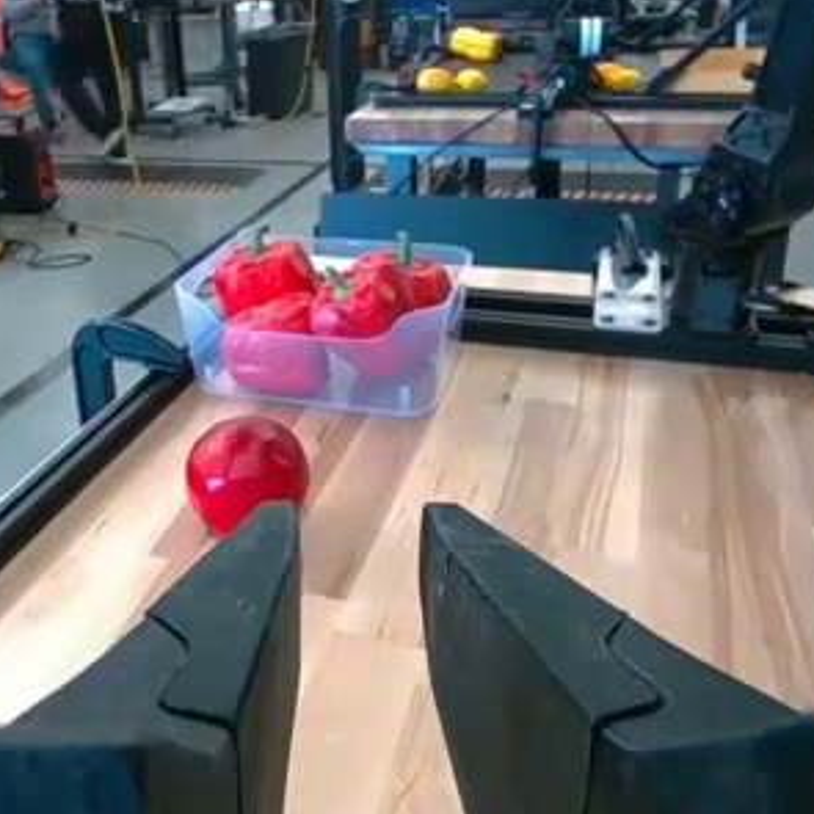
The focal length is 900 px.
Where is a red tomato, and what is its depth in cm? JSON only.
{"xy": [246, 467], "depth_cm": 47.2}
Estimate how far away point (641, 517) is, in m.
0.494
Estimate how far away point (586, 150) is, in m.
1.589
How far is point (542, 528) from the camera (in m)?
0.491
